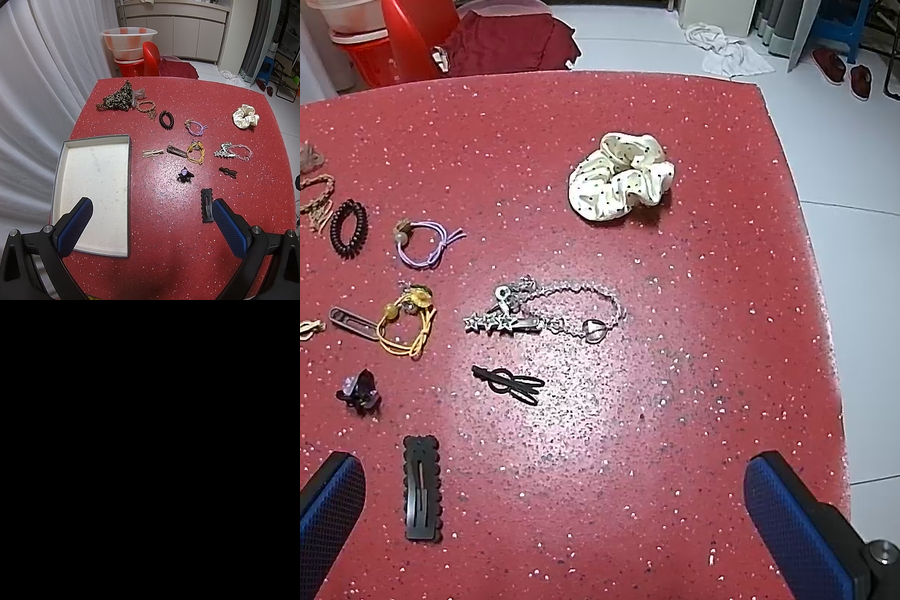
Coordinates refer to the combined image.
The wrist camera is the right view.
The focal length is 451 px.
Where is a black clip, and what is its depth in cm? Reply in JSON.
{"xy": [511, 383], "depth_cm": 33.7}
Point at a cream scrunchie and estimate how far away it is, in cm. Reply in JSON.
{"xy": [621, 177], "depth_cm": 36.6}
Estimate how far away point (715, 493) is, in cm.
30.1
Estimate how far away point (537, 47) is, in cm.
87.9
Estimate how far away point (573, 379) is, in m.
0.34
